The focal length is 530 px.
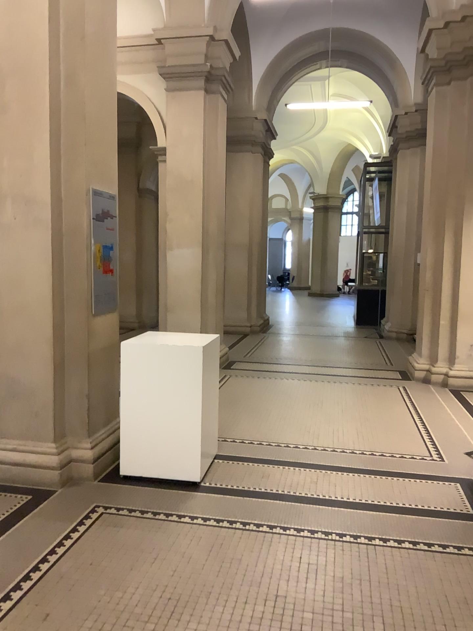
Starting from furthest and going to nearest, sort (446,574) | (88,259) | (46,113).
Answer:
(88,259) > (46,113) > (446,574)

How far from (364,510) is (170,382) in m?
1.54

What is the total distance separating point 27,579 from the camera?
2564 millimetres

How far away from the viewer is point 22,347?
3.74 metres

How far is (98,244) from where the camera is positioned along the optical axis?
389 centimetres

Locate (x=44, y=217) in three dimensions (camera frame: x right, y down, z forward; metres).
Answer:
(-1.32, -0.63, 3.62)

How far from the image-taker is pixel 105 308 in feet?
13.1

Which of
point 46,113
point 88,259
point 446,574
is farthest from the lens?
point 88,259

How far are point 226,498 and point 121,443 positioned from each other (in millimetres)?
877

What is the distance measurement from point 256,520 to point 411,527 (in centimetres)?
93

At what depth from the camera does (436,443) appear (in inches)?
179

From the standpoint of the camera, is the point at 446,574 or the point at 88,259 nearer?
the point at 446,574

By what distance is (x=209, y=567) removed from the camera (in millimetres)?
2703

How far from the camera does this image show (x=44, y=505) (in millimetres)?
3309

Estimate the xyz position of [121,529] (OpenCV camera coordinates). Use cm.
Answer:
(-67, 128, 305)

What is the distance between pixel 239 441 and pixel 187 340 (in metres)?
1.27

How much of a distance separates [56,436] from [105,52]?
2.74 m

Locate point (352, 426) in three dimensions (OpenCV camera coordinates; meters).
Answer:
(1.09, 1.10, 4.93)

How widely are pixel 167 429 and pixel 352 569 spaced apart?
5.12ft

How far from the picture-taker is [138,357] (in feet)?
12.2

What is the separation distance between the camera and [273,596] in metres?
2.48
